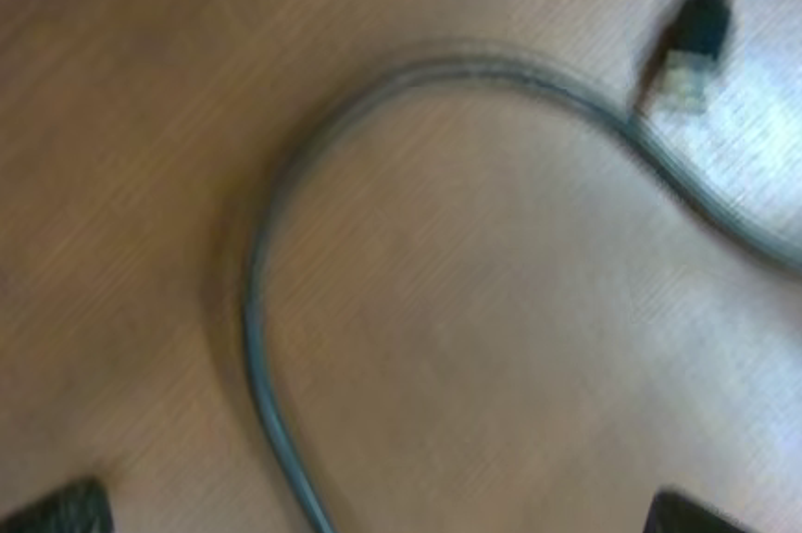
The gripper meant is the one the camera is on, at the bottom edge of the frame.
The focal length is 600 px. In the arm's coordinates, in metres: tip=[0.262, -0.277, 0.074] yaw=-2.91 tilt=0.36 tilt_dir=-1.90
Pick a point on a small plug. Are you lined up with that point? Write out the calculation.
Small plug: pixel (682, 63)
Going straight down, the gripper lands at: (330, 372)
Gap right in the image ≈ 0.108 m
Gap up in the image ≈ 0.094 m
Image right, in the arm's axes = (cos(yaw), sin(yaw)) = (cos(-2.91), sin(-2.91)) = (-0.973, -0.230)
Image up, in the arm's axes = (-sin(yaw), cos(yaw)) = (0.230, -0.973)
Move = gap right × image right + gap up × image up = 0.108 × (-0.973, -0.230) + 0.094 × (0.230, -0.973) = (-0.083, -0.116) m
Target = tip + move = (0.262, -0.277) + (-0.083, -0.116) = (0.179, -0.393) m
Distance to move = √((-0.083)² + (-0.116)²) = 0.143 m
Lined up (within 0.02 m)? 0.143 ≥ 0.02, so no
